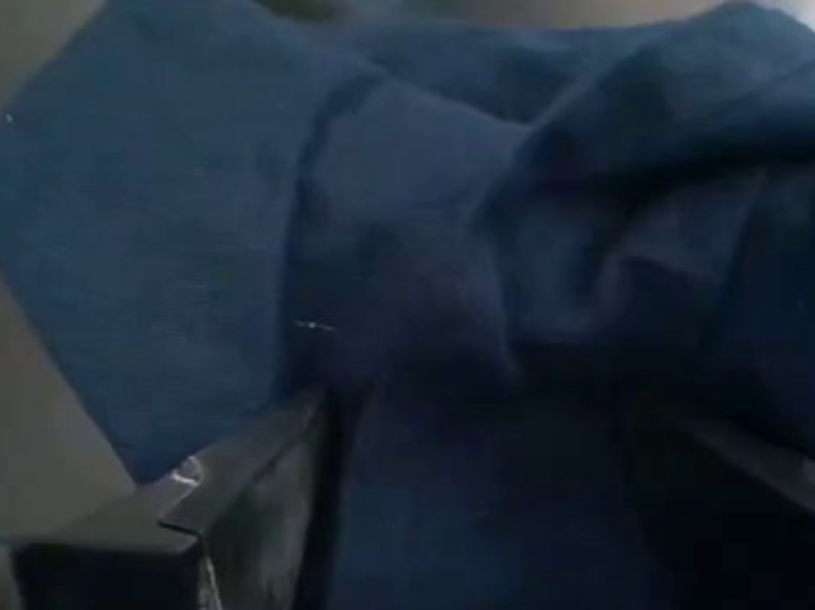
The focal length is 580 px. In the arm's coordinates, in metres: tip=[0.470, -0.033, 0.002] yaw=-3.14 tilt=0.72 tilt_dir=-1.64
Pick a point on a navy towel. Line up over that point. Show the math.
Navy towel: at (455, 268)
Spot straight below the gripper: (488, 421)
Gap right in the picture ~ -0.008 m
Gap up in the picture ~ 0.023 m
Picture right, in the arm's axes = (cos(yaw), sin(yaw)) = (cos(-3.14), sin(-3.14)) = (-1.000, -0.002)
Picture up, in the arm's axes = (-sin(yaw), cos(yaw)) = (0.002, -1.000)
Move = gap right * picture right + gap up * picture up = -0.008 * (-1.000, -0.002) + 0.023 * (0.002, -1.000) = (0.008, -0.023) m
Goal = tip + move = (0.470, -0.033) + (0.008, -0.023) = (0.478, -0.056) m
Distance to move = sqrt(0.008**2 + (-0.023)**2) = 0.024 m
Lined up before moving (within 0.02 m)? 0.024 >= 0.02, so no
